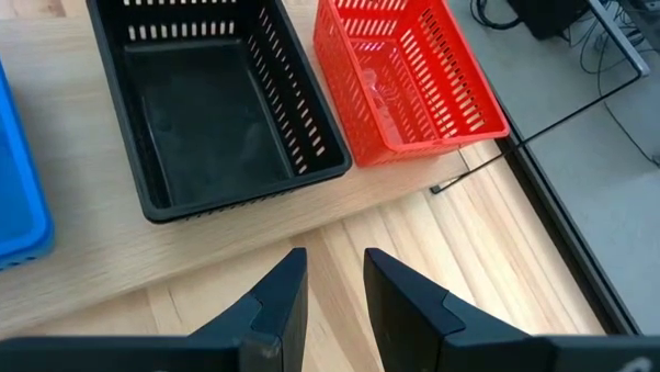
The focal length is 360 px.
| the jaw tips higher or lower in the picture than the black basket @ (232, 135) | lower |
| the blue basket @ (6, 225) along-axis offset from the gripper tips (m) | 0.076 |
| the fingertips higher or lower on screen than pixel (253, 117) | lower |
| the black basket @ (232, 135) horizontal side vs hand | left |
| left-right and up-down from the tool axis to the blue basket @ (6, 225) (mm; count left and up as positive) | [+172, -24] |
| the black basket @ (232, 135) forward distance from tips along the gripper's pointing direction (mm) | 158 |
